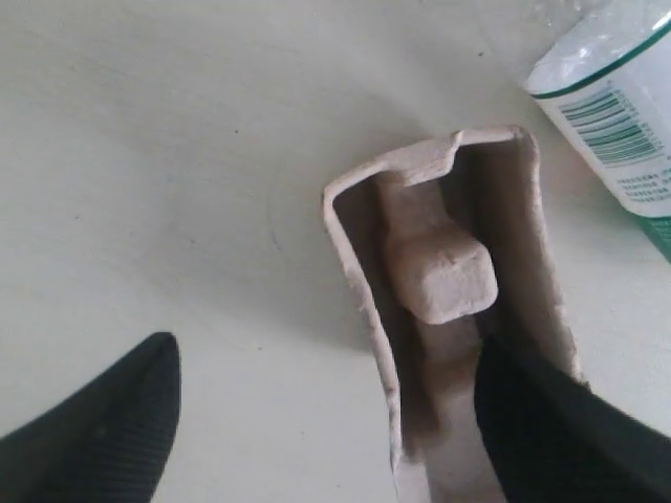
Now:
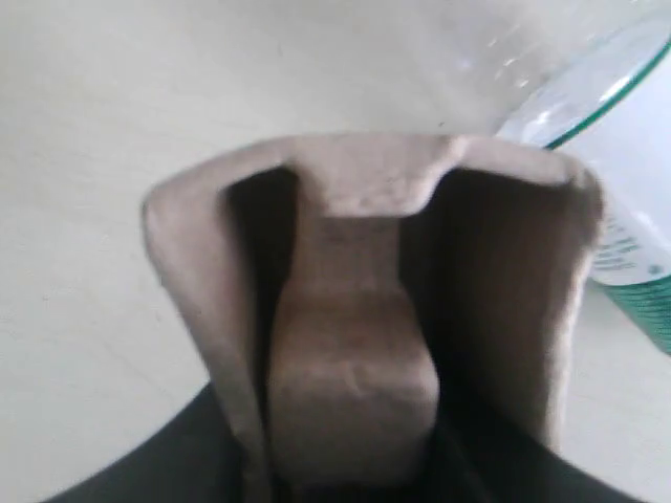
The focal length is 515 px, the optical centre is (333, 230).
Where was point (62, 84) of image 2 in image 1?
out of view
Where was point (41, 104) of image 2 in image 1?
[82, 17]
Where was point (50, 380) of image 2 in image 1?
[90, 300]
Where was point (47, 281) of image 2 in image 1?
[88, 201]
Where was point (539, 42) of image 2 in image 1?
out of view
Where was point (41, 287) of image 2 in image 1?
[81, 207]
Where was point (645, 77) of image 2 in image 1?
out of view
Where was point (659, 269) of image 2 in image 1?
out of view
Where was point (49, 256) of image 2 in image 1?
[90, 175]
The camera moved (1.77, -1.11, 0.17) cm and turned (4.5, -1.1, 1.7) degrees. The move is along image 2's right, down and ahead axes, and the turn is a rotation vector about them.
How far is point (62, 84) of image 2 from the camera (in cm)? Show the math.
In image 1: out of view, so can't triangulate
Depth ≈ 17.5 cm
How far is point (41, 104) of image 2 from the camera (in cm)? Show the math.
In image 1: (82, 17)
Lens distortion: small
Without the rotation = (82, 17) rotated by (-4.5, 1.1, -1.7) degrees = (96, 72)
Shift in x = 96 − 41 = 55 px
Pixels from centre = 96 − 333 = -237 px
Depth = (focal length × move right − pixels from centre × move ahead) / shift = (515 × 1.77 − (-237) × 0.17) / 55 = (911.55 − (-40.29)) / 55 = 951.84 / 55 = 17.3 cm
